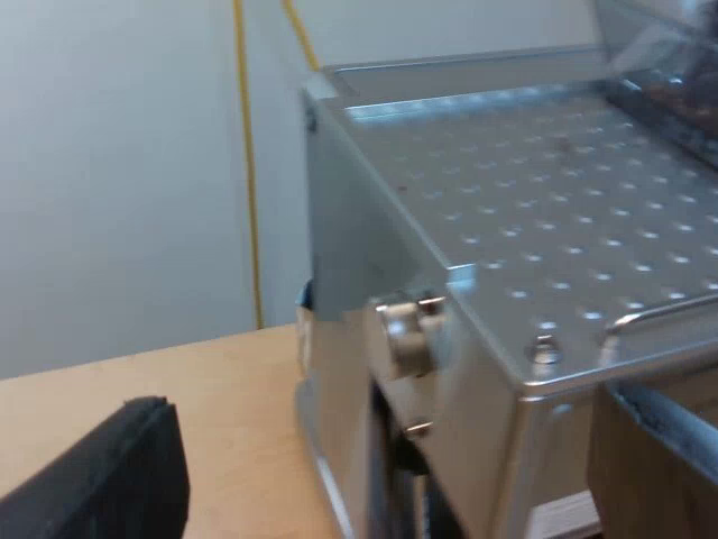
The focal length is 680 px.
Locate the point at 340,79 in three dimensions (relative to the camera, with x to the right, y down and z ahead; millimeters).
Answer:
(-16, -121, 398)

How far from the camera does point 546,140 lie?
34.7cm

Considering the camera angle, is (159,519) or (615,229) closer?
(159,519)

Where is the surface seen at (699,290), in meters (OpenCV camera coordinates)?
(0.118, 0.001, 0.244)

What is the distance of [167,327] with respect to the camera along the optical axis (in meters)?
1.205

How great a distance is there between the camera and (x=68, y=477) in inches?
3.43

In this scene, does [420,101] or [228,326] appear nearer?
[420,101]

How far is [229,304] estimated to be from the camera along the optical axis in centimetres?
122.8

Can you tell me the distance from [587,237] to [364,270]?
11.3 cm

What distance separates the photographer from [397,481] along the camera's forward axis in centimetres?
39.3

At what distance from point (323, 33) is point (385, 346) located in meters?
0.834

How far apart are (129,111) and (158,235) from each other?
206 mm

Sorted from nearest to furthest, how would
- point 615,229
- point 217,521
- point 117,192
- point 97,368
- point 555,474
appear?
point 555,474
point 615,229
point 217,521
point 97,368
point 117,192

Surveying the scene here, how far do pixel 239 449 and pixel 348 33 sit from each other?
0.690 m

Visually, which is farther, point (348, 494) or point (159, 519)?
point (348, 494)

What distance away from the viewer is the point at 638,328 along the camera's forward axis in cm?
22.8

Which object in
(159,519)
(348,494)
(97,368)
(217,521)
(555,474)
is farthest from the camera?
(97,368)

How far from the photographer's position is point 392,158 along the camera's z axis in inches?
12.64

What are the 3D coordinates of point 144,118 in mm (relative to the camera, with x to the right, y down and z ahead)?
(-319, -240, 977)

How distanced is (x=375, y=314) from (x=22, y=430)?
1.436 ft

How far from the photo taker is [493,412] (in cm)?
22.8

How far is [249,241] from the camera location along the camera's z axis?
1.160m

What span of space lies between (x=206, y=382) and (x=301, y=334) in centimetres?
10.3
